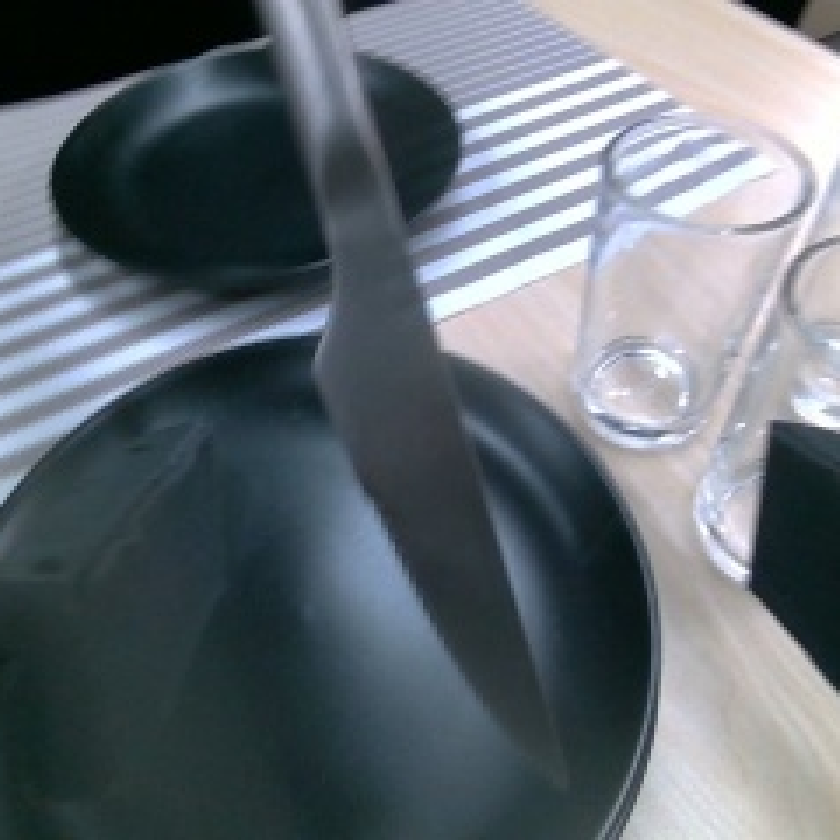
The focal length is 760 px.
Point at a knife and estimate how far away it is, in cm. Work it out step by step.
Position in the image: (390, 376)
Edges: (329, 416), (453, 379)
Size in pixels = √((453 − 329)² + (416 − 379)²) = 129 px
Physical size ≈ 2.1 cm
Depth = focal length × physical size ÷ size in pixels = 760 × 2.1 ÷ 129 = 12.4 cm
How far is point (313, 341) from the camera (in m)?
0.29
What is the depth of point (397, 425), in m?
0.12
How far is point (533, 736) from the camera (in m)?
0.14
